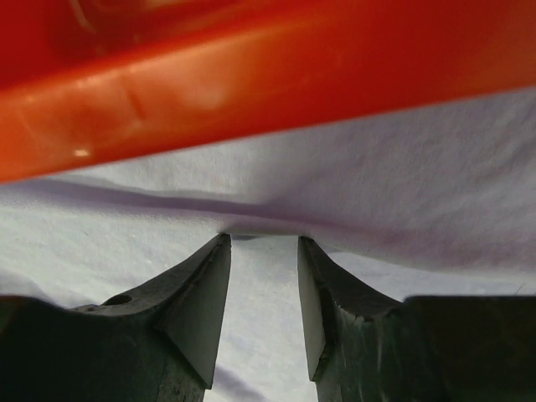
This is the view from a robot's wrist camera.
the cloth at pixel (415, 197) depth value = 13 cm
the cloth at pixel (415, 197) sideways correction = Right: 6 cm
